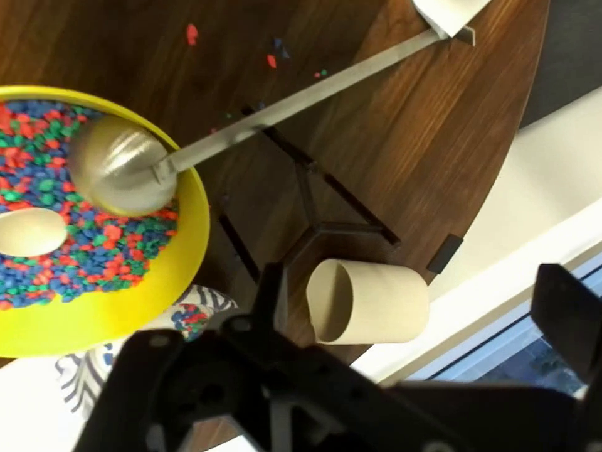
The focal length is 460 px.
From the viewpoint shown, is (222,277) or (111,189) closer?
(111,189)

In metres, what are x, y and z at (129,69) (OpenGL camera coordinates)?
(-0.110, 0.101, -0.302)

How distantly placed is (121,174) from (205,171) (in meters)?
0.10

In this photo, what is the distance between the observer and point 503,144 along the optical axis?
475 millimetres

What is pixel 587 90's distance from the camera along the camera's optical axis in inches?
46.14

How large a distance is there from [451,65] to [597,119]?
0.98 metres

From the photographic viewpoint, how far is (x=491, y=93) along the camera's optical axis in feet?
1.43

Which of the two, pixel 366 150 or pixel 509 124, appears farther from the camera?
pixel 509 124

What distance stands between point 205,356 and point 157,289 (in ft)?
0.77

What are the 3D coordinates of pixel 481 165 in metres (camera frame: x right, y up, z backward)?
(0.190, 0.064, -0.478)

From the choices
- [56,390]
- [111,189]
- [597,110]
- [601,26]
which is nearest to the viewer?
[111,189]

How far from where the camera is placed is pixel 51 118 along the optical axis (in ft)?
0.86

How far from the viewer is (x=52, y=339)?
31.3 centimetres

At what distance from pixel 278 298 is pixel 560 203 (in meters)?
1.03

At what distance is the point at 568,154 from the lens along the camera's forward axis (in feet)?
3.54

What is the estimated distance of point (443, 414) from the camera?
0.09 m

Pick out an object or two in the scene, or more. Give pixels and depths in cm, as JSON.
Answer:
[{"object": "dark stand", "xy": [316, 226], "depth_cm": 30.6}, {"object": "yellow bowl", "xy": [125, 316], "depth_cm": 32.9}]

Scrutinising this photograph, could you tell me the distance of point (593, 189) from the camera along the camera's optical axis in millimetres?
985
